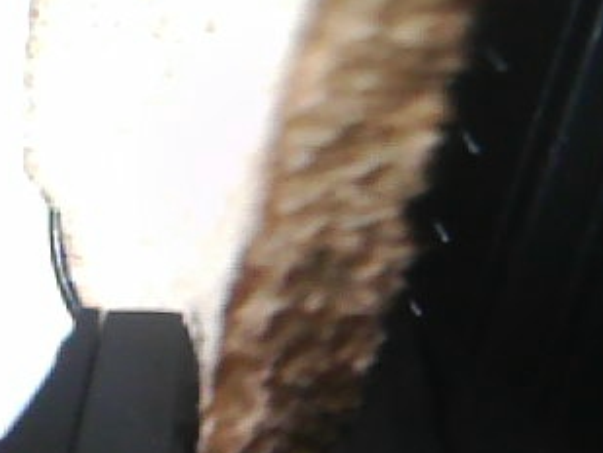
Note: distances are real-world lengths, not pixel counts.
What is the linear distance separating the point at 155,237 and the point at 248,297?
0.059 ft

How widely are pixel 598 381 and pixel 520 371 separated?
11mm

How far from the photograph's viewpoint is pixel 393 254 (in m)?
0.09

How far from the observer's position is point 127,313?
0.11 meters

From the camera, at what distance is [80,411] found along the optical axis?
0.301 feet

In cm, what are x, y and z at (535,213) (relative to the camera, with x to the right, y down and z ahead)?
(3.2, -0.2, 13.3)

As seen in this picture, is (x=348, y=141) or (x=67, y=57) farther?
(x=67, y=57)

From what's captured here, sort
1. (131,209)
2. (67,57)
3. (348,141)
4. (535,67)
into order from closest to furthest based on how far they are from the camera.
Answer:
(348,141), (131,209), (535,67), (67,57)

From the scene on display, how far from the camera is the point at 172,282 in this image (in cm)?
9.4

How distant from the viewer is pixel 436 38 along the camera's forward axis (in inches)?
3.30

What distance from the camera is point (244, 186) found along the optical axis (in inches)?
3.07

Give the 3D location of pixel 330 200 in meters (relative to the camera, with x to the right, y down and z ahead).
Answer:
(0.003, -0.002, 0.087)

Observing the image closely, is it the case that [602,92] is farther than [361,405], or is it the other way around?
[602,92]

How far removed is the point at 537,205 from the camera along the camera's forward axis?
133 millimetres

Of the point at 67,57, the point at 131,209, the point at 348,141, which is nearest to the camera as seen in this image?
the point at 348,141

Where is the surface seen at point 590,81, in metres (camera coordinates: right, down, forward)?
(0.038, -0.019, 0.126)

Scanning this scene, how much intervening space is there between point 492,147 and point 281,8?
0.07 m

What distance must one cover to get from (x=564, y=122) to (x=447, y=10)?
0.05m

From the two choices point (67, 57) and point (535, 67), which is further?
point (67, 57)

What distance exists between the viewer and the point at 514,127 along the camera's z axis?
13.6 centimetres

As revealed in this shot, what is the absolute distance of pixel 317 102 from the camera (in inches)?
3.32
